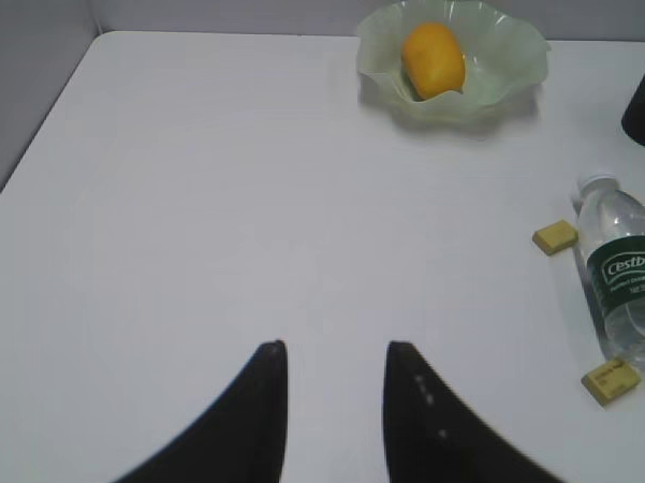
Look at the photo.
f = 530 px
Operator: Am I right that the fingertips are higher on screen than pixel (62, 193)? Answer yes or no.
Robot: no
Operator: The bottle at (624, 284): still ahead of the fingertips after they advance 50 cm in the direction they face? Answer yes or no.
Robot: no
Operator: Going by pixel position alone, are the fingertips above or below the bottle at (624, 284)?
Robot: below
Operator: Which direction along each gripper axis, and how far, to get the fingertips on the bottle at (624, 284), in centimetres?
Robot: right 20.6 cm; down 9.1 cm; forward 23.6 cm
